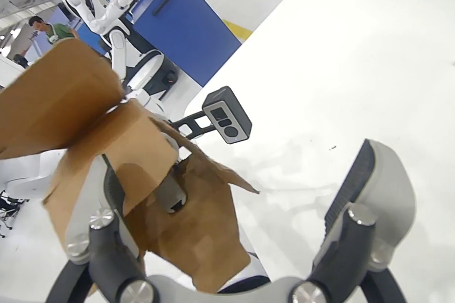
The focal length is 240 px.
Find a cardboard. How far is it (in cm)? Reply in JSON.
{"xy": [64, 102], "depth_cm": 12.3}
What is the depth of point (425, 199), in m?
0.281
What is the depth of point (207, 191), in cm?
18.8
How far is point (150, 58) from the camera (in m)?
2.790
